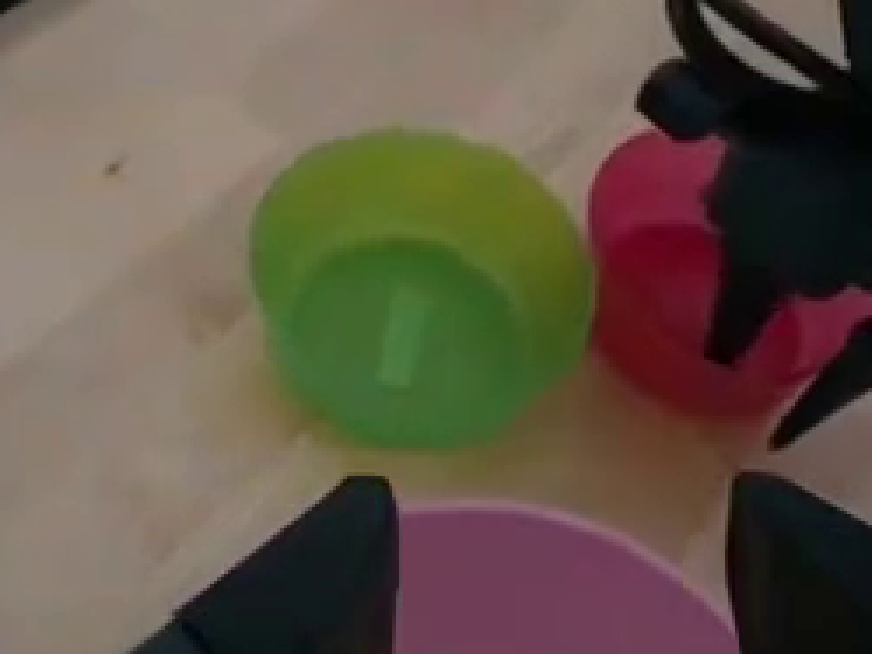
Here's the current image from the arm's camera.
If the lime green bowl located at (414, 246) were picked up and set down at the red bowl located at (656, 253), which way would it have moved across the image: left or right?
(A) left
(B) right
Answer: B
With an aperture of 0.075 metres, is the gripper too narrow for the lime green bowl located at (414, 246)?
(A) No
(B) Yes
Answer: B
